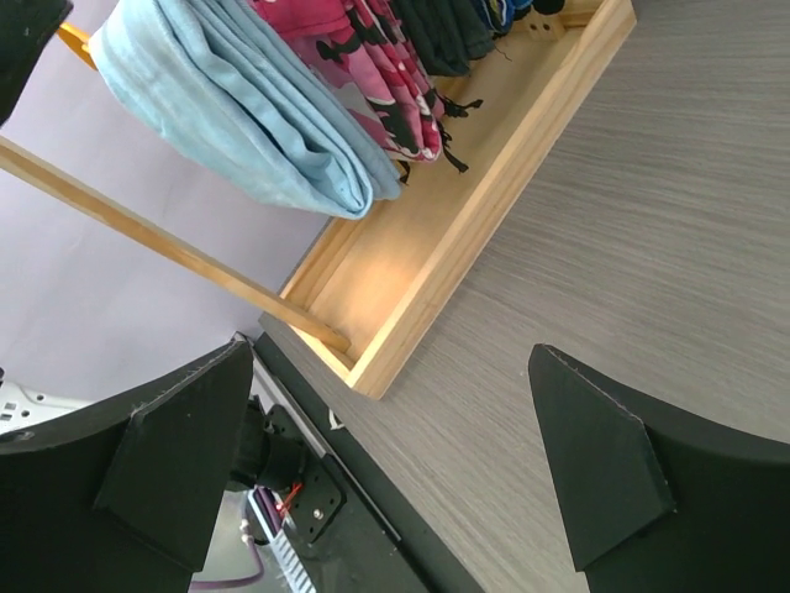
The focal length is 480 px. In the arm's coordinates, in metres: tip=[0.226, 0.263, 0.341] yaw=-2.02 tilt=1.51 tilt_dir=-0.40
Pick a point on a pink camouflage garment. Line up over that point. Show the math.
Pink camouflage garment: pixel (358, 74)
Where the gripper would land: (652, 522)
Offset right in the image ≈ -0.087 m
Offset up in the image ≈ 0.334 m
Image right, in the arm's axes = (cos(yaw), sin(yaw)) = (cos(-2.02), sin(-2.02)) = (-0.434, -0.901)
Image up, in the arm's axes = (-sin(yaw), cos(yaw)) = (0.901, -0.434)
Move = offset right × image right + offset up × image up = -0.087 × (-0.434, -0.901) + 0.334 × (0.901, -0.434) = (0.339, -0.067) m
Target = tip + move = (0.226, 0.263) + (0.339, -0.067) = (0.565, 0.196) m
Distance to move = √(0.339² + (-0.067)²) = 0.346 m
Lined up before moving (within 0.02 m)? 0.346 ≥ 0.02, so no
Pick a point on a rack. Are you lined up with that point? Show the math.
Rack: pixel (457, 235)
Where the gripper would land: (652, 522)
Offset right in the image ≈ -0.110 m
Offset up in the image ≈ 0.304 m
Image right, in the arm's axes = (cos(yaw), sin(yaw)) = (cos(-2.02), sin(-2.02)) = (-0.434, -0.901)
Image up, in the arm's axes = (-sin(yaw), cos(yaw)) = (0.901, -0.434)
Move = offset right × image right + offset up × image up = -0.110 × (-0.434, -0.901) + 0.304 × (0.901, -0.434) = (0.322, -0.033) m
Target = tip + move = (0.226, 0.263) + (0.322, -0.033) = (0.548, 0.230) m
Distance to move = √(0.322² + (-0.033)²) = 0.324 m
Lined up (within 0.02 m)? 0.324 ≥ 0.02, so no
